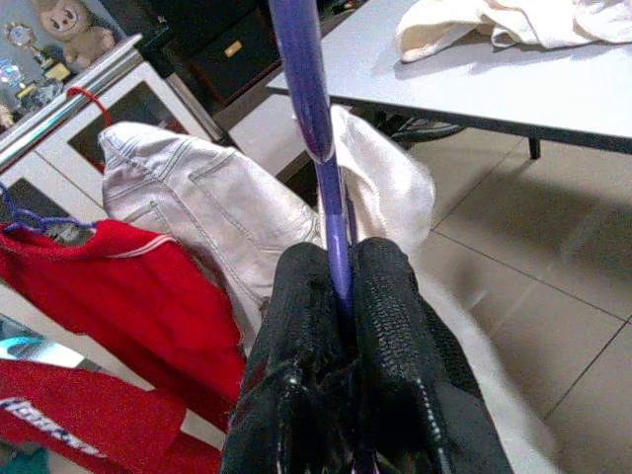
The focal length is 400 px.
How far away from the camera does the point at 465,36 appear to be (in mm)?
510

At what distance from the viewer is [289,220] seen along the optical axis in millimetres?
506

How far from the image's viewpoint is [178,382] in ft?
2.256

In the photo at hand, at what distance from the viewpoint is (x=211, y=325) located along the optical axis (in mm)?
598

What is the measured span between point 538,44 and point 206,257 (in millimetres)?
486

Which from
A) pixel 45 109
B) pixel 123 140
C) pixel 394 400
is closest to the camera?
pixel 394 400

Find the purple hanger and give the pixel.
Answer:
(314, 118)

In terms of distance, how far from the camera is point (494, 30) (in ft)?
1.438

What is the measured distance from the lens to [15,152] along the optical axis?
2.852 feet

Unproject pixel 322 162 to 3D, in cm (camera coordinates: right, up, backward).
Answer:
(0.1, 1.3, -7.4)

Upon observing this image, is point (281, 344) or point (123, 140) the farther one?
point (123, 140)

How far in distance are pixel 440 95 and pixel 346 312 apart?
16.94 inches

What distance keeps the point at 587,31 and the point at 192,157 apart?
43.9 cm

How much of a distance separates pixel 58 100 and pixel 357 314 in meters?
1.044

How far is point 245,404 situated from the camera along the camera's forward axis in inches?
2.37

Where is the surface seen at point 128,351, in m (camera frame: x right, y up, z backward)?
(-0.286, -0.186, -0.605)

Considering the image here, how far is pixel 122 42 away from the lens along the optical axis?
3.499 feet

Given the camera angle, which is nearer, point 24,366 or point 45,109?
point 24,366
